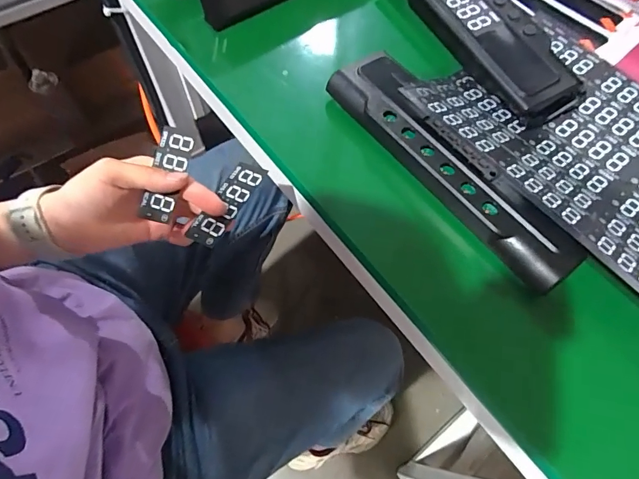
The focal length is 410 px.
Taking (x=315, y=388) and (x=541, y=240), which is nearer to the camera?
(x=541, y=240)

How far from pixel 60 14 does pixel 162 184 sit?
3.507 ft

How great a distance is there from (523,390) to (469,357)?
0.04 metres

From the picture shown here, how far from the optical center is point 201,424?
448 millimetres

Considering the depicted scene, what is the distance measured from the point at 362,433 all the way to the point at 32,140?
1.04 m

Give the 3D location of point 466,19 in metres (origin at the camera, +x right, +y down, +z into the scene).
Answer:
(0.138, -0.206, 0.380)

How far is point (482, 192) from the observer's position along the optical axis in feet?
1.02

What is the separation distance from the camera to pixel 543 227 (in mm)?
295

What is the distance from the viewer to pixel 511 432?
0.891ft

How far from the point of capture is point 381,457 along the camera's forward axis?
0.99 m

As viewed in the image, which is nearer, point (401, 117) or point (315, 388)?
point (401, 117)

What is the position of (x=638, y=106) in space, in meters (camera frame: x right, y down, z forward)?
(0.289, -0.121, 0.371)

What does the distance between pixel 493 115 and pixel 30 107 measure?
1.07 meters

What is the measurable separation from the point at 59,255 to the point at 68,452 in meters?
0.16

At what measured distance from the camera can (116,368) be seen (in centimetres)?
36.9

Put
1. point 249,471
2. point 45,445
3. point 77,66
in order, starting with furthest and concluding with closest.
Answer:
1. point 77,66
2. point 249,471
3. point 45,445

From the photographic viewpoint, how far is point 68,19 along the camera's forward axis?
1056mm

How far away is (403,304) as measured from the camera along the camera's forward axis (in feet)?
1.00

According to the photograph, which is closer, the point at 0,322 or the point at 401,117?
the point at 0,322

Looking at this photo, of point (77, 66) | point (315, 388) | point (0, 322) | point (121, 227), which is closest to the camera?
point (0, 322)

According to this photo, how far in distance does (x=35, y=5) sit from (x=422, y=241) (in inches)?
22.67

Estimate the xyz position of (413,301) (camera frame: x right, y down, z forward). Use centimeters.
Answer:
(6.9, 4.6, 30.4)

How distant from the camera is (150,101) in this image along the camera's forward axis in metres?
0.69
